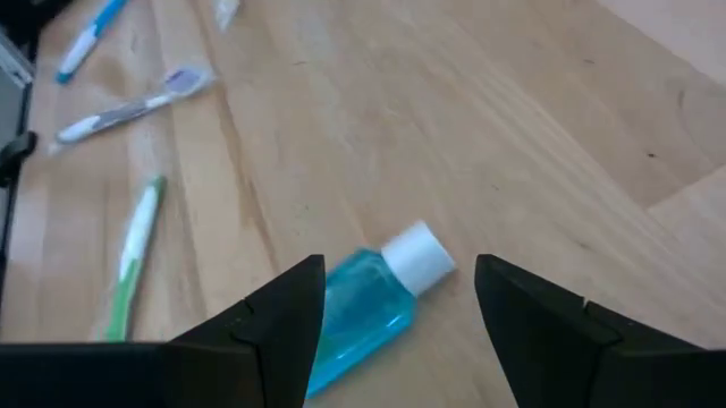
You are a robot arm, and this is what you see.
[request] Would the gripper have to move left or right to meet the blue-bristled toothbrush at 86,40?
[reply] left
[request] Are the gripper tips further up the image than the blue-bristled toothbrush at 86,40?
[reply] no
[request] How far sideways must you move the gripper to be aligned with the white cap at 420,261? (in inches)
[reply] right by 0.4 in
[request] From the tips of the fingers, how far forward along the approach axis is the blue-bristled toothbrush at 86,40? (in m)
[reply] approx. 0.321 m
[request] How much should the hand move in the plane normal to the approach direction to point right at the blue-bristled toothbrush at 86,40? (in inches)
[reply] left by 11.9 in; up by 3.3 in
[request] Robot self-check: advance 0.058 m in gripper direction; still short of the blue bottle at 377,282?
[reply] no
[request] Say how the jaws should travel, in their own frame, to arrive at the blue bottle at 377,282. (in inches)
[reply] left by 0.2 in; down by 0.9 in; forward by 1.1 in
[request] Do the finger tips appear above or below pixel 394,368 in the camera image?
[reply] above
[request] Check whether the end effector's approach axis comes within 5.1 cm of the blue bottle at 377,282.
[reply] yes
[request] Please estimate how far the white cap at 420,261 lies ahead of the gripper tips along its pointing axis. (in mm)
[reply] approx. 26 mm
